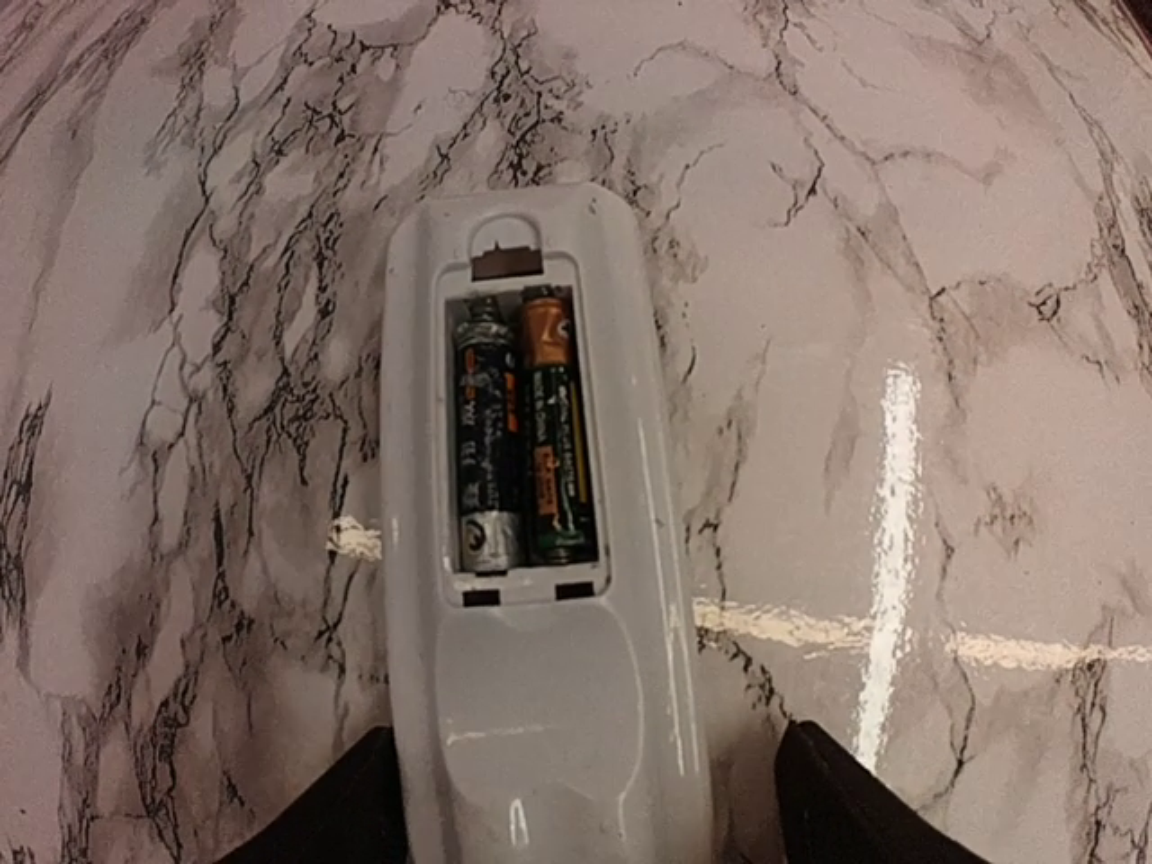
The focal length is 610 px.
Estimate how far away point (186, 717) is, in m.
0.098
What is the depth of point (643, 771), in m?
0.076
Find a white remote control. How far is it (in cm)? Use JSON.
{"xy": [540, 720], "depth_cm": 7.7}
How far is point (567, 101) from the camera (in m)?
0.139
